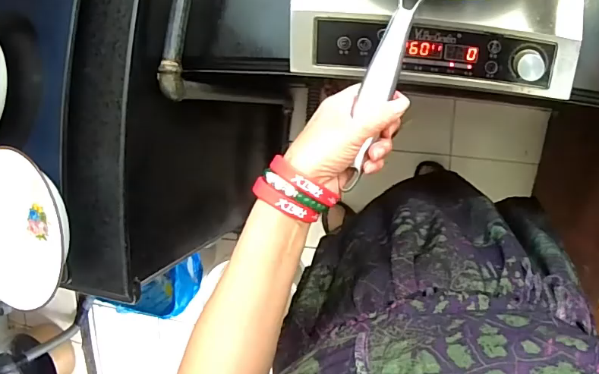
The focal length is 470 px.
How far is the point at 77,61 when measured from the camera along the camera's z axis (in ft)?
1.860

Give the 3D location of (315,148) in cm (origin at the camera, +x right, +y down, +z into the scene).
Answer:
(1.3, -3.0, 37.2)

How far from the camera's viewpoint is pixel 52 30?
527mm

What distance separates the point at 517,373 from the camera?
0.197m

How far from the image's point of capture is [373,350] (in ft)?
0.818

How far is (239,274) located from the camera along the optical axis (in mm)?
372

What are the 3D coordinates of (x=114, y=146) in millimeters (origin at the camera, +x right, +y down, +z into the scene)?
(-236, -50, 560)

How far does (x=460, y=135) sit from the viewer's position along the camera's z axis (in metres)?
1.268

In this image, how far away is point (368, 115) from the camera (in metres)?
0.398

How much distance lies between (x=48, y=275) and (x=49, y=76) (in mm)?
245

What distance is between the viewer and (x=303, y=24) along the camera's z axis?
53.5cm

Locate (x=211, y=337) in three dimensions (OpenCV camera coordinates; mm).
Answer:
(-75, 121, 364)

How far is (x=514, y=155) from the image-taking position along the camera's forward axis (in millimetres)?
1243
